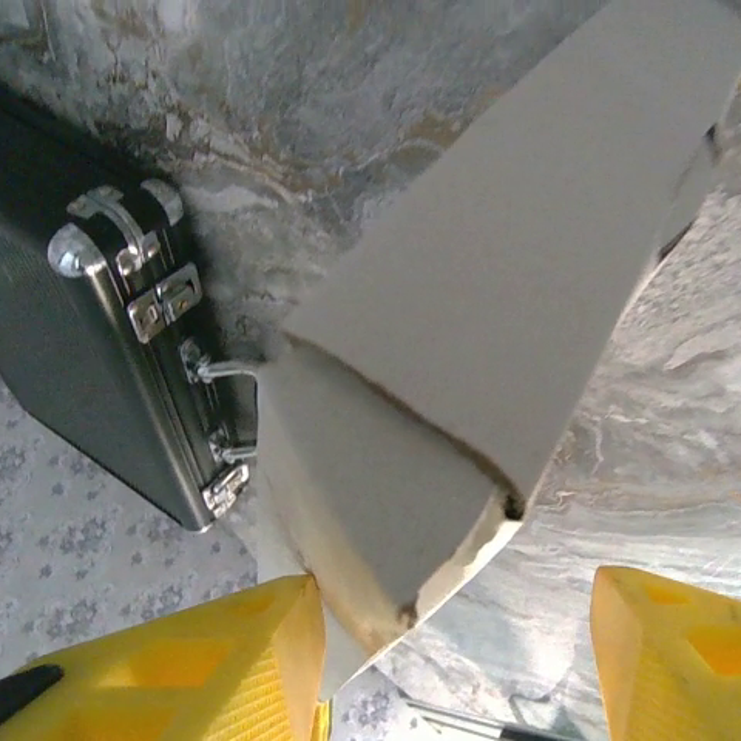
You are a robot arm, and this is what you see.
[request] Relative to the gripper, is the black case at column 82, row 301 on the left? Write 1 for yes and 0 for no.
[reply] 1
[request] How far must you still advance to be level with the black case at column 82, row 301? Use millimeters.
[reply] approximately 184 millimeters
